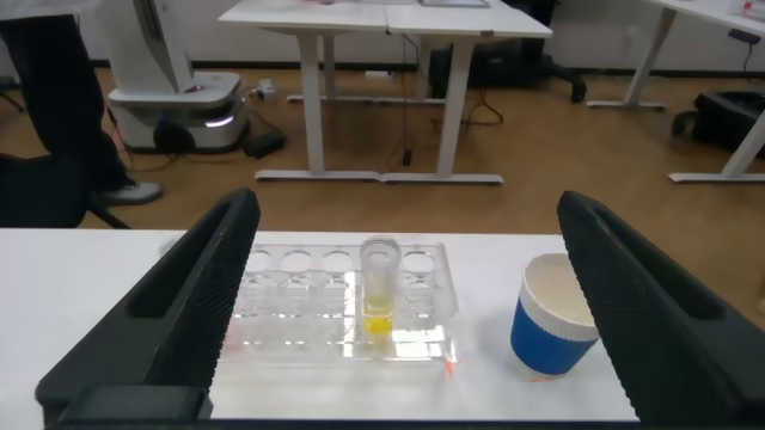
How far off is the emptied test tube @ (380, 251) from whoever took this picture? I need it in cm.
29.1 centimeters
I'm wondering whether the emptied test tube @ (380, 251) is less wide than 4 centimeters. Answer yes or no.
yes
